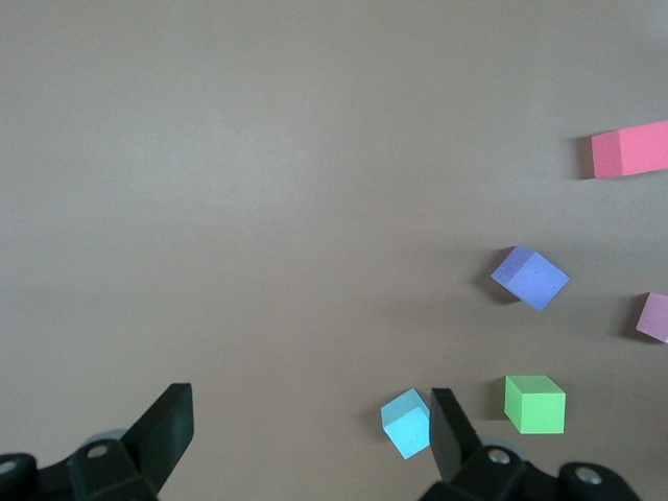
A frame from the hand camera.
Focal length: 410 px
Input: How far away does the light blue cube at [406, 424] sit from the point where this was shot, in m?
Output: 0.569
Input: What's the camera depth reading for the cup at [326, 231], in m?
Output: no cup in this image
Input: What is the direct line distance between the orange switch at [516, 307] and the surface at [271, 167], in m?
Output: not in this picture
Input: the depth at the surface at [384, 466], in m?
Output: 0.643
